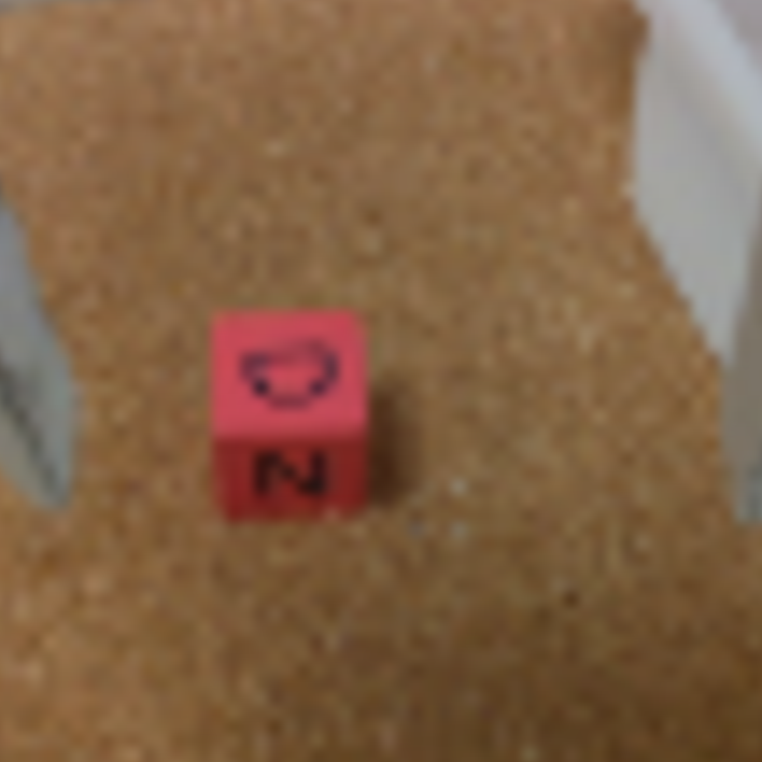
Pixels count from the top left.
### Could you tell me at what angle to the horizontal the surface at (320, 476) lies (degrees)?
87

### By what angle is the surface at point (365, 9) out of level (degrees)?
0

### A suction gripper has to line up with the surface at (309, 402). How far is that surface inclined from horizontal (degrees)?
3

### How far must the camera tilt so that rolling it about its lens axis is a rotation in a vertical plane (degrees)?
53

